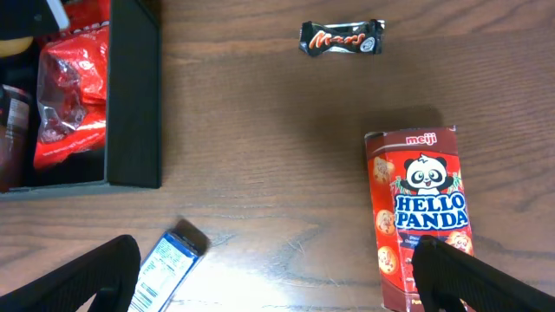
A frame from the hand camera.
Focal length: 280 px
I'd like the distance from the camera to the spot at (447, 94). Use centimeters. It's roughly 27.5 cm from the lens.
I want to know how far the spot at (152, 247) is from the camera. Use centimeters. Somewhere near 27.0 cm.
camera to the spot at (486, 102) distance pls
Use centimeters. 27.1 cm from the camera.
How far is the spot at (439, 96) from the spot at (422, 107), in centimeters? About 2.0 cm, straight-line.
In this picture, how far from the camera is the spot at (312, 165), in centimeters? Estimated at 27.2 cm.
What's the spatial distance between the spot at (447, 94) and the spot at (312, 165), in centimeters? 15.0 cm
